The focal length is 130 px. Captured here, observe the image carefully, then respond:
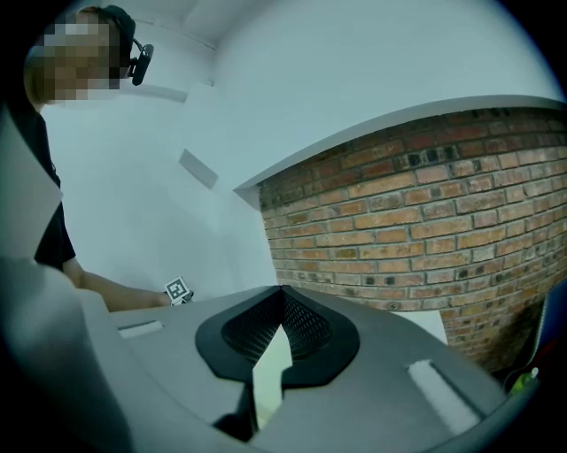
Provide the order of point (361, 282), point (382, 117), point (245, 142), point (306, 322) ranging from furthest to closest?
point (245, 142), point (361, 282), point (382, 117), point (306, 322)

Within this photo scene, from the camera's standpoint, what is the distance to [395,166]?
0.34m

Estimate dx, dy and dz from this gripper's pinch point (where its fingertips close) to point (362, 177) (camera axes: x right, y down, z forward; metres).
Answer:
(0.282, -0.214, 0.312)

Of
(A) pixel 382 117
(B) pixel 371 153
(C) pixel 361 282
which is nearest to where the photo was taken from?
(A) pixel 382 117

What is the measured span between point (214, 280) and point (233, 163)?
623mm

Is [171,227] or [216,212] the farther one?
[216,212]

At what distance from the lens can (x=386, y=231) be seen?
1.296 ft

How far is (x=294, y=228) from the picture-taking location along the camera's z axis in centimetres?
63.6

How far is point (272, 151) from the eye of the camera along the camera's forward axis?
451 millimetres

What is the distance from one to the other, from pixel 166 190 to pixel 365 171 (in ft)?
2.89

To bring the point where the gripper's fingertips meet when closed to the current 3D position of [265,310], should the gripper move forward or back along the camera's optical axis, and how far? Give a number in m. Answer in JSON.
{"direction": "back", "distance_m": 0.022}

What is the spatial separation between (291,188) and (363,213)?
327 mm

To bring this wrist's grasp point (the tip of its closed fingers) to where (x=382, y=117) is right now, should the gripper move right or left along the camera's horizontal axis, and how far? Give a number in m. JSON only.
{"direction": "right", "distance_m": 0.255}

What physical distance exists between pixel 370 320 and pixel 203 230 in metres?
0.76

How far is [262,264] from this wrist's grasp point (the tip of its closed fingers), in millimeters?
658

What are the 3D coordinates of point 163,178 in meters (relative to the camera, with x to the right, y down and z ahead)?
(-0.613, -0.228, 0.521)

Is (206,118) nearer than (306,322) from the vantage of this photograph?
No

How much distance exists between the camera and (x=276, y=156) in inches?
17.47

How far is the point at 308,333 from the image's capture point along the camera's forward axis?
7.0 centimetres

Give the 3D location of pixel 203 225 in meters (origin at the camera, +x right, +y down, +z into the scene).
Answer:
(-0.435, 0.011, 0.654)

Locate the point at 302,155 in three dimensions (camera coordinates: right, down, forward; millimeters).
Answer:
(62, -235, 431)

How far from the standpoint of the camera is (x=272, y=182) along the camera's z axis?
67.5 centimetres

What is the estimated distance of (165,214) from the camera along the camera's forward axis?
20.49 inches

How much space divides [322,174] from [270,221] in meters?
0.36

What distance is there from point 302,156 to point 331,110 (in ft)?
0.58

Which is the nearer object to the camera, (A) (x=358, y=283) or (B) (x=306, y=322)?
(B) (x=306, y=322)

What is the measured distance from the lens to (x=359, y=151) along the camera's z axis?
406mm
